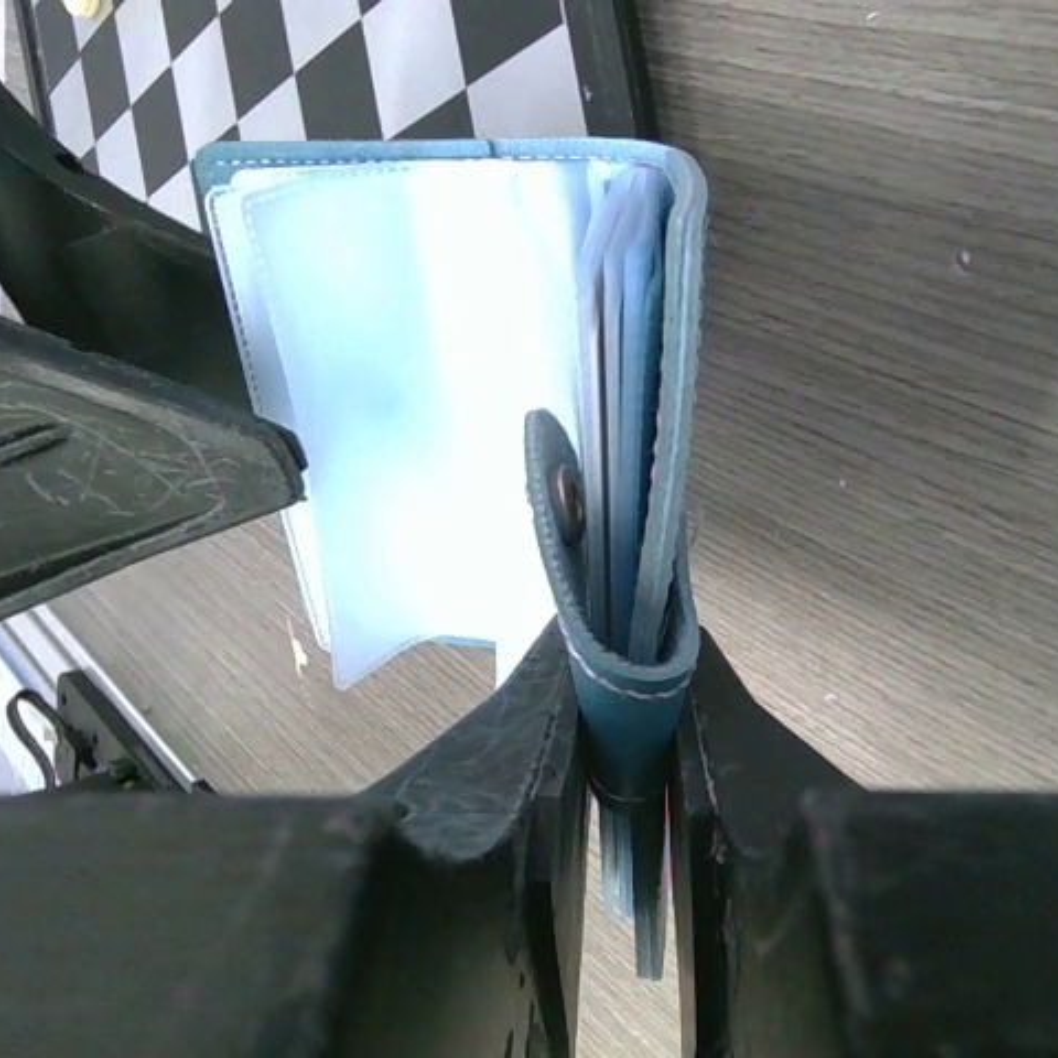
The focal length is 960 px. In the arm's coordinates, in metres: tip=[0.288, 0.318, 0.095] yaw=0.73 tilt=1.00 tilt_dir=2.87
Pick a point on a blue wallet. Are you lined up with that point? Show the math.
Blue wallet: at (468, 276)
Going straight down, the gripper lands at: (869, 584)
Offset right in the image ≈ -0.030 m
Offset up in the image ≈ 0.058 m
Image right, in the arm's axes = (cos(yaw), sin(yaw)) = (cos(0.73), sin(0.73)) = (0.745, 0.667)
Image up, in the arm's axes = (-sin(yaw), cos(yaw)) = (-0.667, 0.745)
Move = offset right × image right + offset up × image up = -0.030 × (0.745, 0.667) + 0.058 × (-0.667, 0.745) = (-0.061, 0.023) m
Goal = tip + move = (0.288, 0.318) + (-0.061, 0.023) = (0.227, 0.341) m
Length of the move = √((-0.061)² + 0.023²) = 0.065 m
Lined up (within 0.02 m)? 0.065 ≥ 0.02, so no
